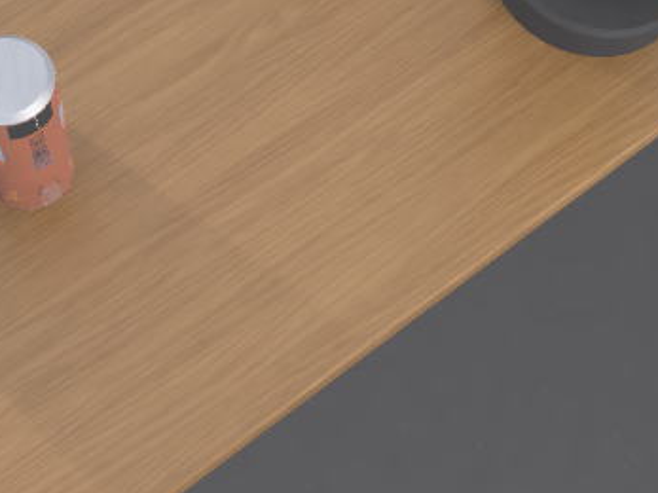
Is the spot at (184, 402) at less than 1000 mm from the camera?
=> yep
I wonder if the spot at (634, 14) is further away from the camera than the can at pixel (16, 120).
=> yep
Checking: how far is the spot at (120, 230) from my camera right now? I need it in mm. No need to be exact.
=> 829
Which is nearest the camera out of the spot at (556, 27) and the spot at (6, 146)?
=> spot at (6, 146)
